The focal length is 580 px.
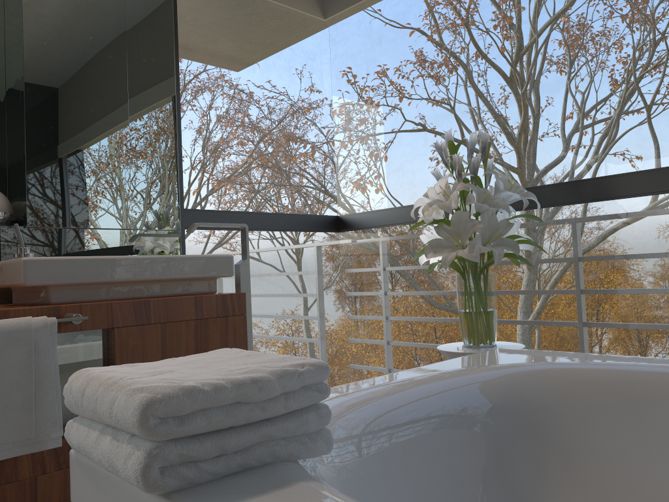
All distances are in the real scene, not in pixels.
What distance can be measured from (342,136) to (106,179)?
3.90 meters

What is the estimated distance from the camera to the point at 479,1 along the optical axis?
4870 millimetres

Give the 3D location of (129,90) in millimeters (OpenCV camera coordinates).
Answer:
(-854, -644, 2415)

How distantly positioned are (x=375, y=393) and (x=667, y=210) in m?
4.91

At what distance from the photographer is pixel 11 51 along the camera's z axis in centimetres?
223

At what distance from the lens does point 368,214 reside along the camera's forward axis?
307cm

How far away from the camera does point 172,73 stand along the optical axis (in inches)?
101

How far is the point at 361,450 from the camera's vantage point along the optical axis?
1.08 metres

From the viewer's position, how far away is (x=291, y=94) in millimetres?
5852

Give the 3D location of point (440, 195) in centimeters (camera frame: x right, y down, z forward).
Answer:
(37, -17, 204)

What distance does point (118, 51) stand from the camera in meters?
2.37

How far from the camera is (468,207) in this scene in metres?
2.15

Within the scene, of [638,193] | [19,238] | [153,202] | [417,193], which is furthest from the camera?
[417,193]

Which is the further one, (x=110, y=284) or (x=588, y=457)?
(x=110, y=284)

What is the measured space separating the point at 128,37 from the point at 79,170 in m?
0.63

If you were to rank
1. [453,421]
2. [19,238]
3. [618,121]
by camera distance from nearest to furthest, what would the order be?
1. [453,421]
2. [19,238]
3. [618,121]

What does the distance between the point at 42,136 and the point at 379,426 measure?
171 cm

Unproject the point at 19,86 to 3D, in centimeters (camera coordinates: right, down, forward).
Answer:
(-118, -59, 216)

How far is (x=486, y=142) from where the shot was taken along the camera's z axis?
200cm

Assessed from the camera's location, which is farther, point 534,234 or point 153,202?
point 534,234

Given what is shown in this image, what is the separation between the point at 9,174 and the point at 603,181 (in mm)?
2283

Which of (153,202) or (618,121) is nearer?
(153,202)

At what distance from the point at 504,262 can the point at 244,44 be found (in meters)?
4.95
